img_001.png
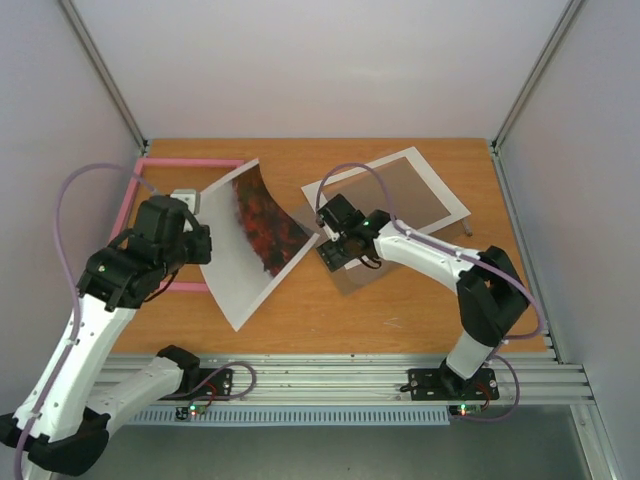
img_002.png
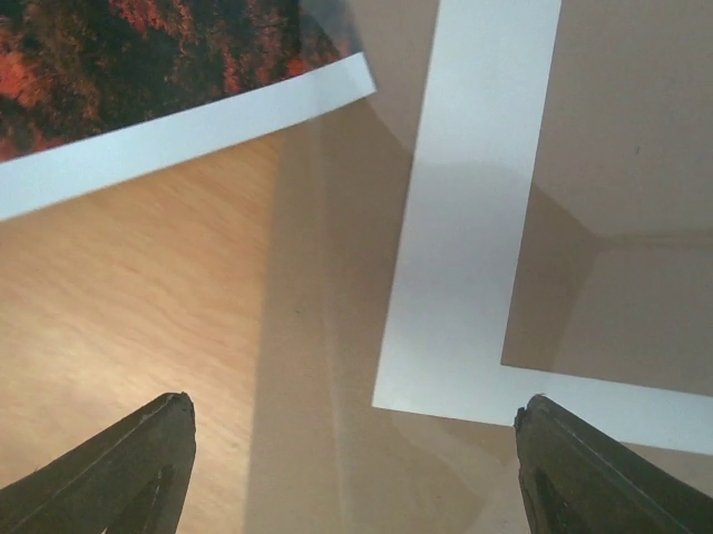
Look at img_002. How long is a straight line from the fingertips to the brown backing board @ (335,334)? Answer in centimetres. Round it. The gap is 9 centimeters.
